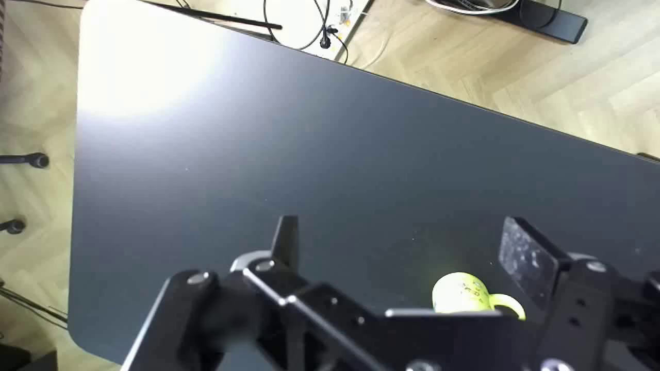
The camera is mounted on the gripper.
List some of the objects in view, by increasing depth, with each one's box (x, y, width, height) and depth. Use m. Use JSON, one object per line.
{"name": "yellow mug", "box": [432, 272, 93, 48], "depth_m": 0.542}
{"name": "black metal stand base", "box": [491, 0, 97, 44], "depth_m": 1.101}
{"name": "black metal stand base", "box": [0, 153, 50, 15], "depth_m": 1.583}
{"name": "black metal stand base", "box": [0, 219, 26, 15], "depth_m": 1.732}

